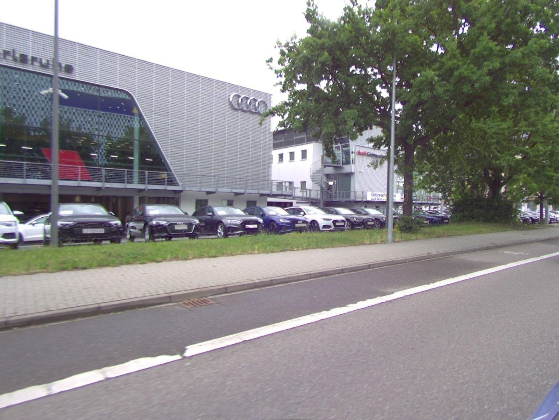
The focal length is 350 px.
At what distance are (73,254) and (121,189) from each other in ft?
63.4

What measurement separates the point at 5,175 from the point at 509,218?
32885mm

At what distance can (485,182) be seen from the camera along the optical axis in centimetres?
2304

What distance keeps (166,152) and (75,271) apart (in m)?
22.0

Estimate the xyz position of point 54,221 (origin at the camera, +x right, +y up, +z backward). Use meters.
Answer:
(-6.02, -0.30, -9.55)

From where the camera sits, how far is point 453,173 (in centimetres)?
2102

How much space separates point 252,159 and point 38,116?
68271 millimetres

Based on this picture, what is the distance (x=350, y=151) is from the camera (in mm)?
40323

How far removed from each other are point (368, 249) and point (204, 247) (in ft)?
16.2

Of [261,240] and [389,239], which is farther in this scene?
[389,239]

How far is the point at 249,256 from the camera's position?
29.6 feet

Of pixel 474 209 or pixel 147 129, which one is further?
pixel 147 129

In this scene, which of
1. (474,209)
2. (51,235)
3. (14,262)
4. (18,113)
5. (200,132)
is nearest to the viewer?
(14,262)

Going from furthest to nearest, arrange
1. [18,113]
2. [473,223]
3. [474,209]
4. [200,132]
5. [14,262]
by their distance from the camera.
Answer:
1. [18,113]
2. [200,132]
3. [474,209]
4. [473,223]
5. [14,262]

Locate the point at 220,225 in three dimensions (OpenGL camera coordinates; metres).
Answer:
(-2.31, -0.57, -13.89)

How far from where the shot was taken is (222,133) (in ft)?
99.8

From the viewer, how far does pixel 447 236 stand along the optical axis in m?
15.4

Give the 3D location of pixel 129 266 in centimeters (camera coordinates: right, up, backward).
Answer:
(-313, -113, -740)

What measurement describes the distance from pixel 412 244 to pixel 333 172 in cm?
3139

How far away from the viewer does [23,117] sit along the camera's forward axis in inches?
2464

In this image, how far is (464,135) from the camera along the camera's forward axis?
1758 centimetres

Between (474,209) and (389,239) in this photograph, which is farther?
(474,209)

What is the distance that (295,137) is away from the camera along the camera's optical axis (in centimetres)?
4812
